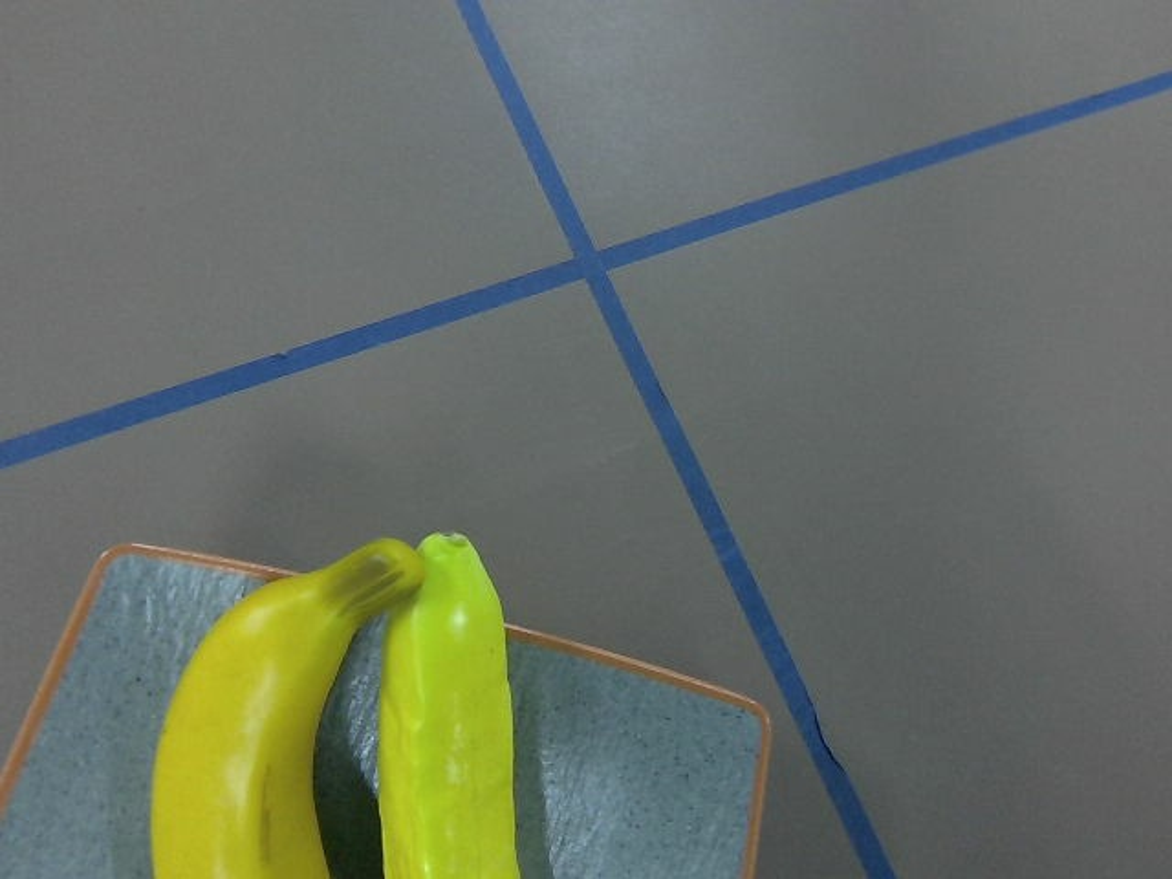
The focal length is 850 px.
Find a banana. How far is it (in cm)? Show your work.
Pixel: (445, 709)
Edges: (380, 711), (510, 705)
Span in the image = sqrt((510 - 380)^2 + (711 - 705)^2) = 130 px
True span: about 3.6 cm
Depth = focal length * true span / span in the image = 850 * 3.6 / 130 = 23.5 cm
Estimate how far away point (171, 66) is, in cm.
36.7
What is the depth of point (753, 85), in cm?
41.6
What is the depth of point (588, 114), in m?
0.40
